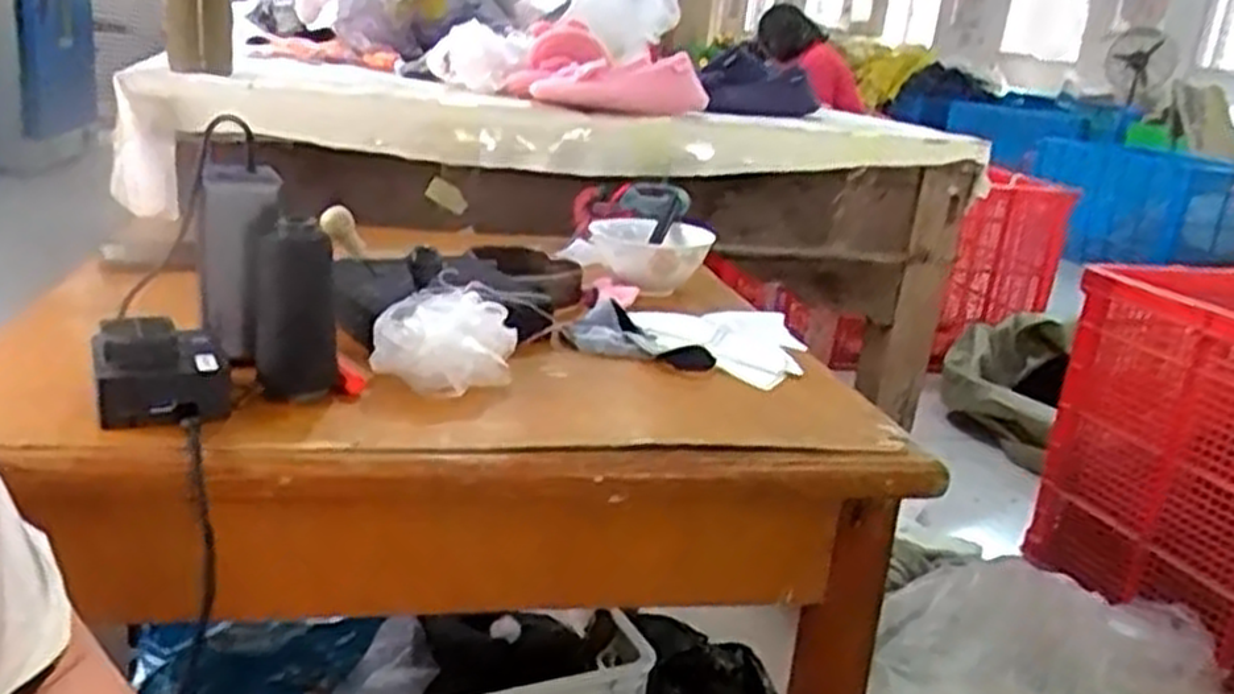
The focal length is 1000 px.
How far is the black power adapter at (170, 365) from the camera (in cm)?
58.5
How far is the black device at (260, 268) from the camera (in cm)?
64.3
